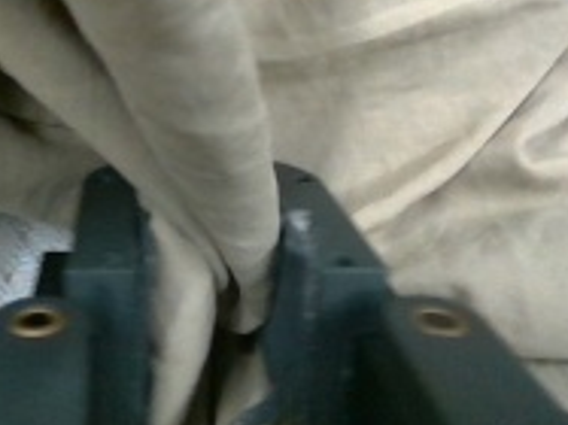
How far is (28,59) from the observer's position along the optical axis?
7.2cm

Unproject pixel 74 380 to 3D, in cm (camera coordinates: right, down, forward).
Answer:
(-1.9, 1.5, 5.8)

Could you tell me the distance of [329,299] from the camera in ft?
0.254

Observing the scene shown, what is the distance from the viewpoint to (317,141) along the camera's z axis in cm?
11.2

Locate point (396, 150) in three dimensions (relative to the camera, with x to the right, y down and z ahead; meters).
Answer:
(0.018, -0.011, 0.117)

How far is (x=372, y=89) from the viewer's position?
0.117 m

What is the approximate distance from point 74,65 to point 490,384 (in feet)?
0.179

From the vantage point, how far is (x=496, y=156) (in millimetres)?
125

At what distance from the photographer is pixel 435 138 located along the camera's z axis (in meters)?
0.120

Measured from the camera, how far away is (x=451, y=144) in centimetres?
12.0

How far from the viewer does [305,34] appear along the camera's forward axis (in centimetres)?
11.0

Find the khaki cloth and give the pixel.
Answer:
(183,37)
